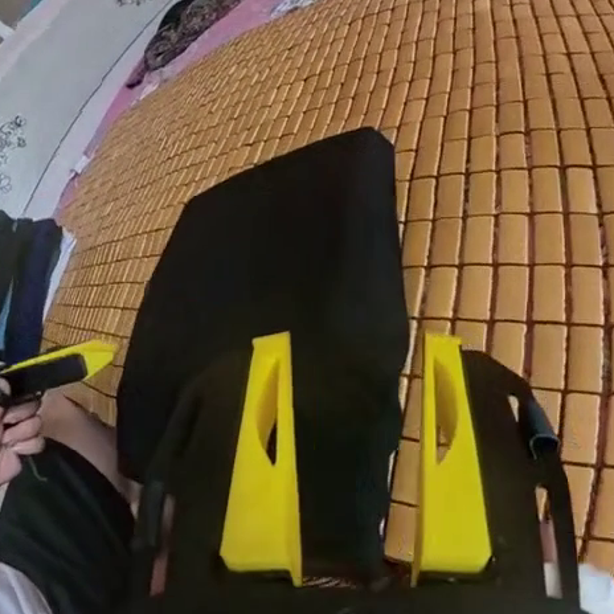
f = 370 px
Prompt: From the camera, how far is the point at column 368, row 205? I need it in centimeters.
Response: 29.3 centimeters.

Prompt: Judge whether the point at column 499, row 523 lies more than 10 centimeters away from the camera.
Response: No.

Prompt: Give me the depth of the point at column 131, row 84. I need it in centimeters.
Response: 123.2 centimeters.

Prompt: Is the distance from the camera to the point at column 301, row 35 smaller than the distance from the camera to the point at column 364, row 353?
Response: No.

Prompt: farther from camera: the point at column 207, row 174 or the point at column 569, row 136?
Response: The point at column 207, row 174.

